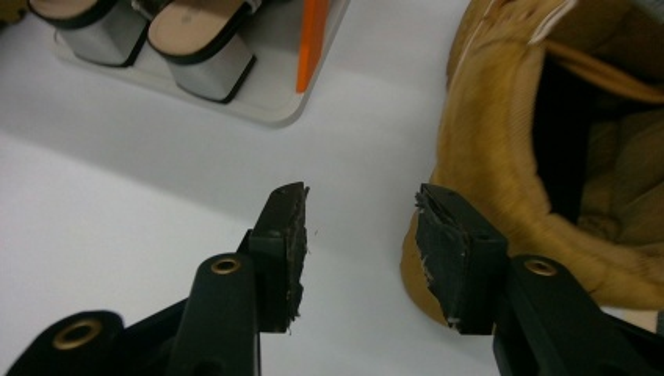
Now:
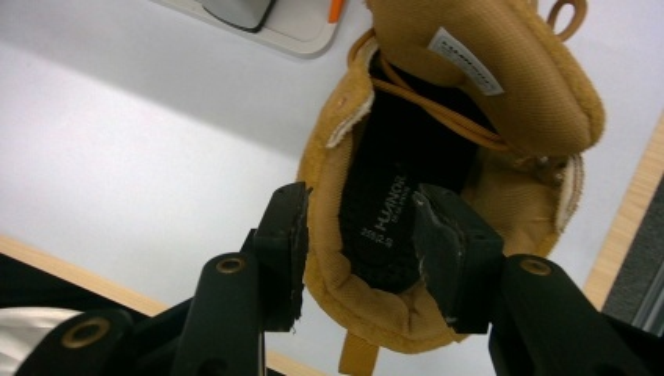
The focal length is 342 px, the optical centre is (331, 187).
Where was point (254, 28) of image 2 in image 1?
[224, 100]
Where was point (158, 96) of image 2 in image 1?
[123, 168]
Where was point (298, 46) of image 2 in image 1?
[267, 114]
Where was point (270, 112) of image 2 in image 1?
[237, 179]
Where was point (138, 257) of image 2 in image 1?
hidden
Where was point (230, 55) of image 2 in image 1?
[201, 127]
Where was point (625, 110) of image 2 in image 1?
hidden
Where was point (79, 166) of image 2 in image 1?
[21, 245]
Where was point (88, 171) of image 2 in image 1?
[31, 250]
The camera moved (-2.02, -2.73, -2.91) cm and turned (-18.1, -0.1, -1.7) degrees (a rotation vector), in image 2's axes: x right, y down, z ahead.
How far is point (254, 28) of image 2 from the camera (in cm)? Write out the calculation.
Match in image 1: (224, 100)
Lens distortion: small
With the camera's turn undone = (224, 100) rotated by (18.1, 0.1, 1.7) degrees = (214, -34)
Disparity in y = -34 - 28 = -62 px
Pixels from centre = -34 - 187 = -221 px
Depth = (focal length * move down - pixels from centre * move ahead) / disparity = (342 * (-2.73) - (-221) * (-2.91)) / (-62) = (-933.66 - 643.11) / (-62) = -1576.77 / (-62) = 25.4 cm
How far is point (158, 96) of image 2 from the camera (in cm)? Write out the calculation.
Match in image 1: (123, 168)
Lens distortion: small
With the camera's turn undone = (123, 168) rotated by (18.1, 0.1, 1.7) degrees = (111, 47)
Disparity in y = 47 - 96 = -49 px
Pixels from centre = 47 - 187 = -140 px
Depth = (focal length * move down - pixels from centre * move ahead) / disparity = (342 * (-2.73) - (-140) * (-2.91)) / (-49) = (-933.66 - 407.4) / (-49) = -1341.06 / (-49) = 27.4 cm
